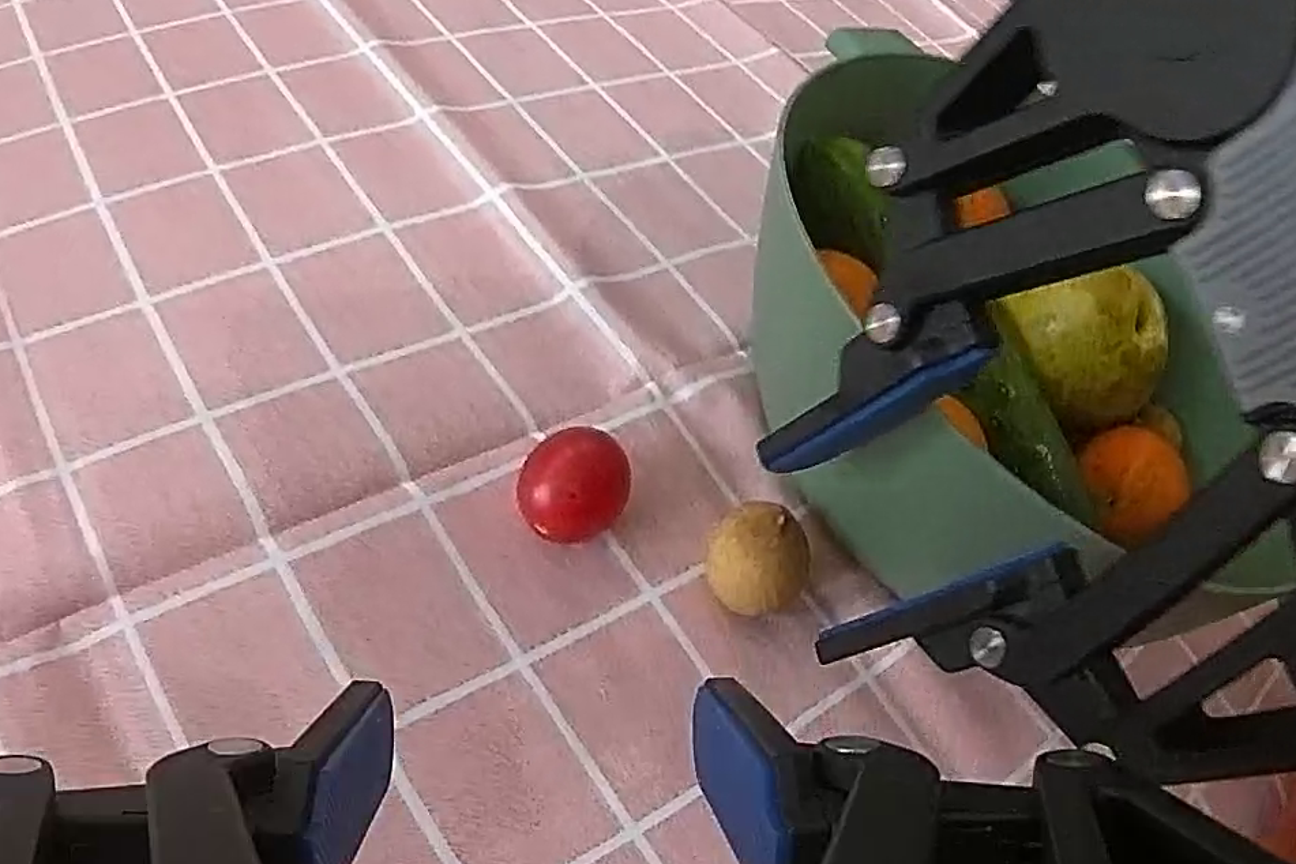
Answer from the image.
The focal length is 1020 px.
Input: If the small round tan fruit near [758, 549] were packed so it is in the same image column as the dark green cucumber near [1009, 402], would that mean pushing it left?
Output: no
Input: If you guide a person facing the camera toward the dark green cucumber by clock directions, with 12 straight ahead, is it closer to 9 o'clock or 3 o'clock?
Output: 9 o'clock
